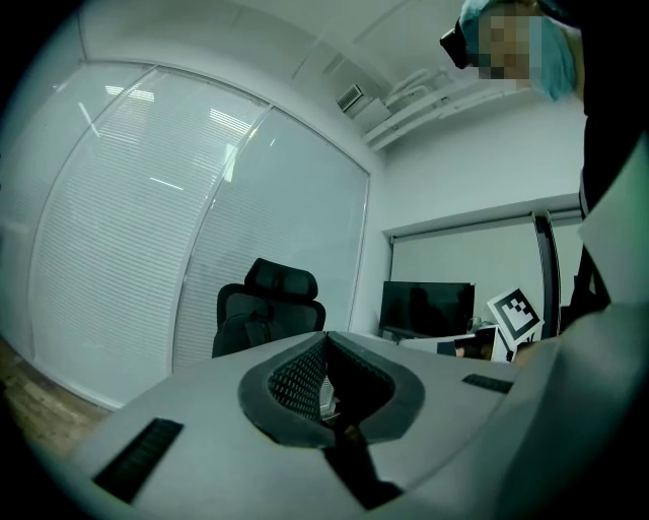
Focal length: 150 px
I'd like the distance from the camera to pixel <268, 328>.
a) 36 in
b) 63 in
c) 12 in
d) 21 in
d)
Pixel <272, 217> is it farther from camera than pixel <255, 278>?
a) Yes
b) No
a)
How far are pixel <268, 328> and pixel <209, 190> from each other?
a) 18 in
b) 31 in
c) 55 in
b)
Depth comparison between pixel <378, 300> and pixel <209, 190>: which is farther?
a) pixel <209, 190>
b) pixel <378, 300>
b)
is pixel <342, 150> closer than 100 in to the camera
a) No
b) Yes
b)
How much is the distance from pixel <378, 300> to pixel <255, 278>?
a) 48 in
b) 82 in
a)
Give me the range from the camera to pixel <360, 298>.
a) 94 in
b) 172 in
c) 28 in
d) 52 in
d)
